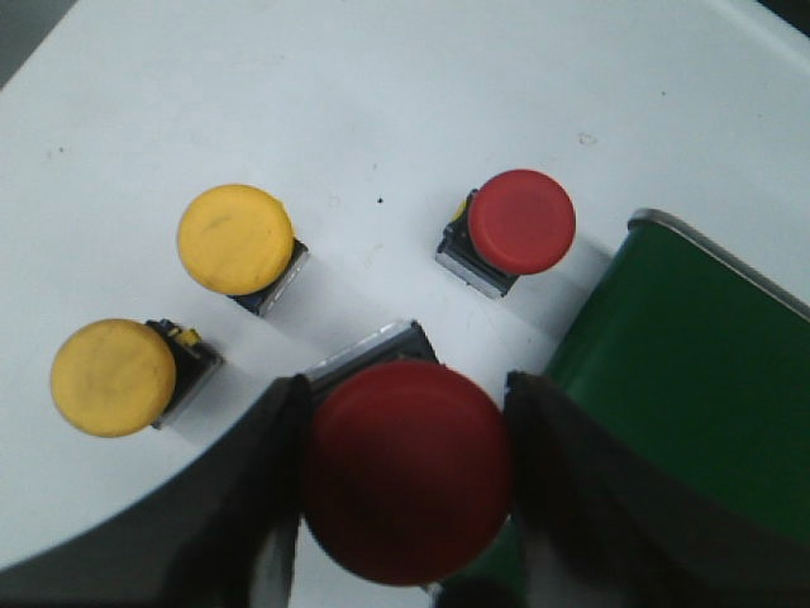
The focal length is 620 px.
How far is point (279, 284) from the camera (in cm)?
26.0
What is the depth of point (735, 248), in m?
0.31
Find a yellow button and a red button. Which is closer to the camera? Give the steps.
Yellow button: at (114, 373), depth ≈ 20.1 cm
Red button: at (522, 212), depth ≈ 22.1 cm
Comparison: 20.1 < 22.1
Closer: yellow button
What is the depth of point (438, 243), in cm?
29.3
